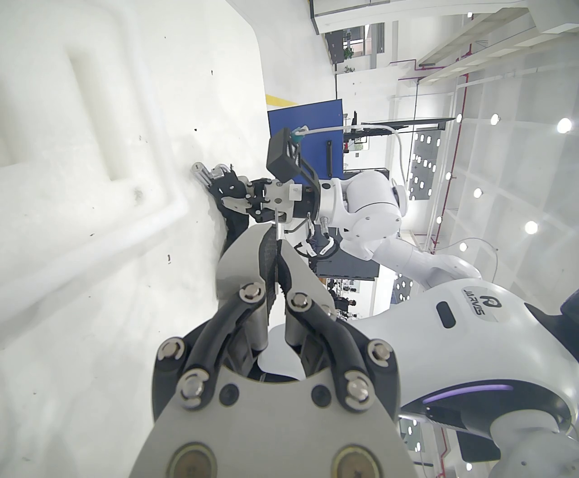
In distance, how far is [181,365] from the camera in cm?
6.8

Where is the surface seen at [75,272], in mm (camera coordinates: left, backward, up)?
(137, -140, -21)

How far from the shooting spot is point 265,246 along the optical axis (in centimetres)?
11.2

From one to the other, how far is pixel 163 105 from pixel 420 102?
26.708 feet

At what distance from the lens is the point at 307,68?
13.212ft

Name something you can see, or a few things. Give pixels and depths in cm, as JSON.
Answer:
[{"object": "key", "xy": [276, 214], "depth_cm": 34.4}]

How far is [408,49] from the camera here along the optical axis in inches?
208.26

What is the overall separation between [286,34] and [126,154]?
13.242 feet

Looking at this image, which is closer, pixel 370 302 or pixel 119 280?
pixel 119 280

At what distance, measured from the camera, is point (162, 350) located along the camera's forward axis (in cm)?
7.2

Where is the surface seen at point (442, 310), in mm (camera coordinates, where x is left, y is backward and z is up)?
(-336, -424, -137)

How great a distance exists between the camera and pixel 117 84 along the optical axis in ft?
0.549

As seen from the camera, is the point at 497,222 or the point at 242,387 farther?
the point at 497,222

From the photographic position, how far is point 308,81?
13.261ft

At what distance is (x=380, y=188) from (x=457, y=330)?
0.297 m

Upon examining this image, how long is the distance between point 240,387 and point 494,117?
6798 millimetres

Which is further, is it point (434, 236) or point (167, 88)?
point (434, 236)

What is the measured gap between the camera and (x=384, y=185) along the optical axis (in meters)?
0.340
